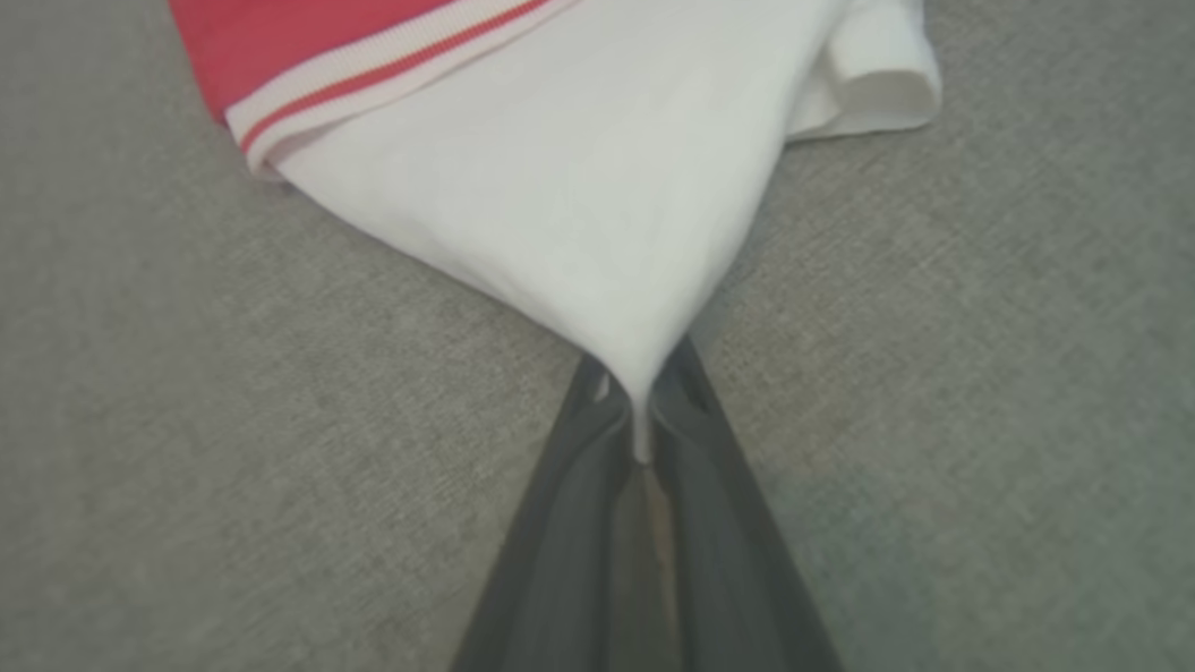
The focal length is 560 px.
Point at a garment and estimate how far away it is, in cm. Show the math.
Location: (521, 47)
Opposite edges: (229, 127), (906, 127)
Size in the image = 906 - 229 = 677 px
Actual size ≈ 13.1 cm
Distance from the camera = focal length * actual size / size in the image = 560 * 13.1 / 677 = 10.8 cm
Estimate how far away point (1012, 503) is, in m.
0.086
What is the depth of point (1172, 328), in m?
0.092
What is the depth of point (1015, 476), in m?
0.087
